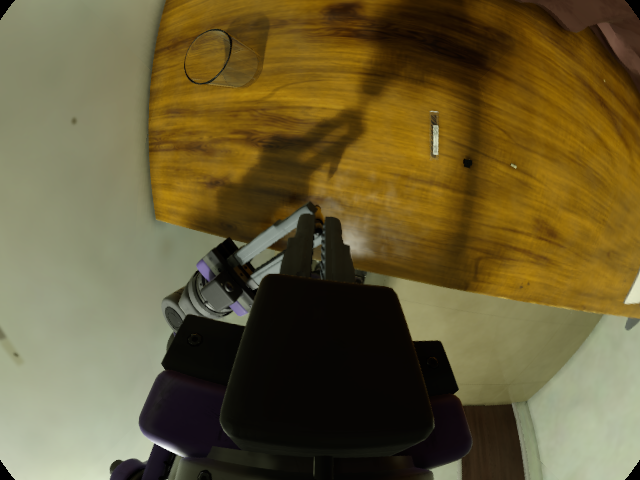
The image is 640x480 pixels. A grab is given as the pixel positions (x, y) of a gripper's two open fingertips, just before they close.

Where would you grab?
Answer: [[206, 89], [234, 32]]

